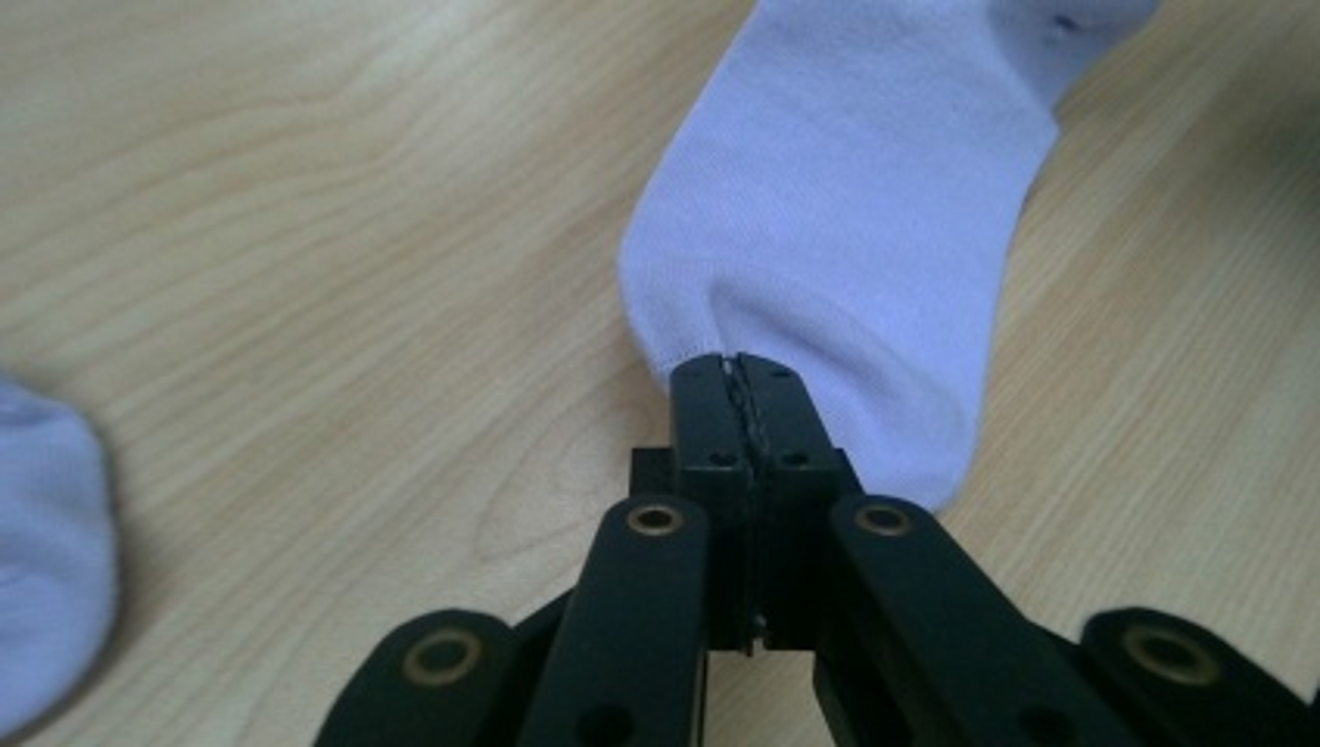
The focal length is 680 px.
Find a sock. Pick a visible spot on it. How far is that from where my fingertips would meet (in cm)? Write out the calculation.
Where the fingertips would meet: at (717, 418), depth ≈ 11.4 cm
Sock: at (57, 536), depth ≈ 11.1 cm
Ahead = object depth − fingertip depth = 11.1 − 11.4 = -0.3 cm
Right of the fingertips ≈ -10.9 cm
Down from the fingertips ≈ 2.0 cm
Total distance = √(ahead² + right² + down²) = √((-0.3)² + (-10.9)² + 2.0²) = 11.1 cm
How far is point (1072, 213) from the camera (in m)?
0.182
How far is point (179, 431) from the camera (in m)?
0.131
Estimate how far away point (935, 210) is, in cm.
16.6
